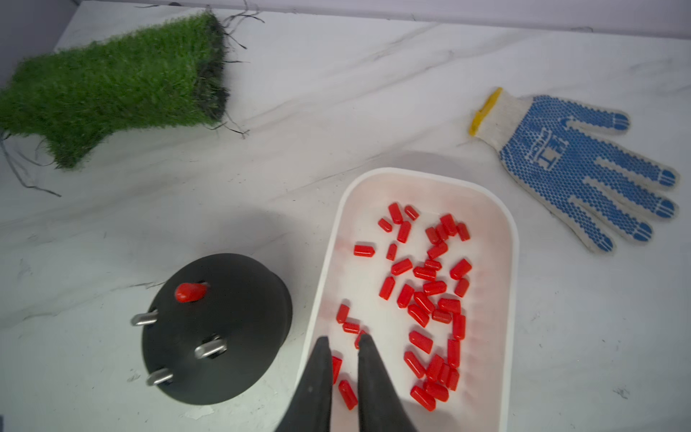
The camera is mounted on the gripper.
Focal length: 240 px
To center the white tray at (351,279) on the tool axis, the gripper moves 0.010 m right and 0.104 m down.
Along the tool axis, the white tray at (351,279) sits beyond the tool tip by 0.155 m.
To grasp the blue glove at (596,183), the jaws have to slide right.
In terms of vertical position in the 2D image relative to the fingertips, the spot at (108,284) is further up.
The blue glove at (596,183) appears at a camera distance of 0.273 m.
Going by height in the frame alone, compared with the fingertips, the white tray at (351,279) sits higher.
